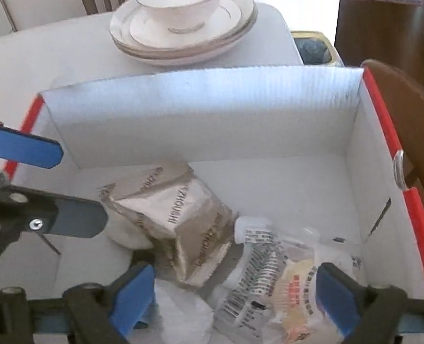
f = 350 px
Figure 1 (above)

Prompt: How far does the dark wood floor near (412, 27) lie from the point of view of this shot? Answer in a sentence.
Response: It's roughly 1.729m from the lens.

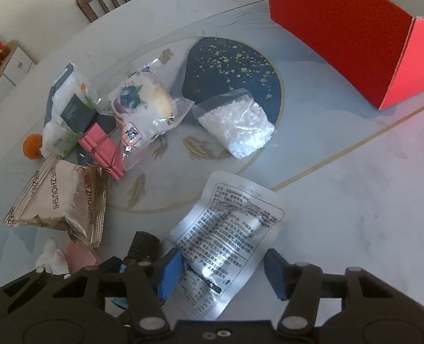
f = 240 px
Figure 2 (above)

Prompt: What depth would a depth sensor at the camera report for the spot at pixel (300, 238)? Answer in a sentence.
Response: That's 0.158m.

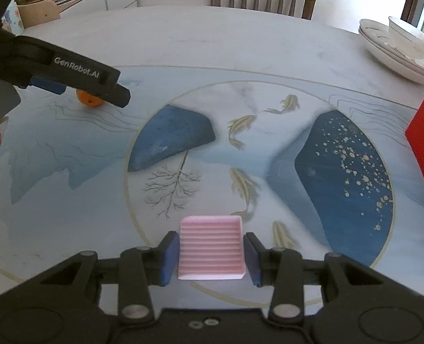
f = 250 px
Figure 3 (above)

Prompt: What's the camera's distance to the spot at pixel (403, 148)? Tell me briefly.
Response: Maybe 0.223m.

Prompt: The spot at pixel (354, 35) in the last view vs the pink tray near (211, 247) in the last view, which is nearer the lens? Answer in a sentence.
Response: The pink tray near (211, 247) in the last view is closest.

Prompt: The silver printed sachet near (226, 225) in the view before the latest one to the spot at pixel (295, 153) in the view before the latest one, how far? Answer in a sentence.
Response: The distance is about 0.081m.

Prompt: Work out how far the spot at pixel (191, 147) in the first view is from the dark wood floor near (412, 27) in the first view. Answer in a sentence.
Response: My estimate is 2.025m.

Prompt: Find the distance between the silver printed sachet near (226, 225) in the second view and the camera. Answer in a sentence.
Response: Its depth is about 0.166m.

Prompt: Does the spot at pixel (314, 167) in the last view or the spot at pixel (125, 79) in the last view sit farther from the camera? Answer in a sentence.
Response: My answer is the spot at pixel (125, 79) in the last view.

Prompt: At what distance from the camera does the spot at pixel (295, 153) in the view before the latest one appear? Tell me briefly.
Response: Roughly 0.187m.

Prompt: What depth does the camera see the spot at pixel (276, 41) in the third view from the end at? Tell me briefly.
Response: About 0.449m.

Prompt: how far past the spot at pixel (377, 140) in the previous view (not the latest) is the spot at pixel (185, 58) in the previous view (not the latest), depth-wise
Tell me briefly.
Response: Something like 0.104m.

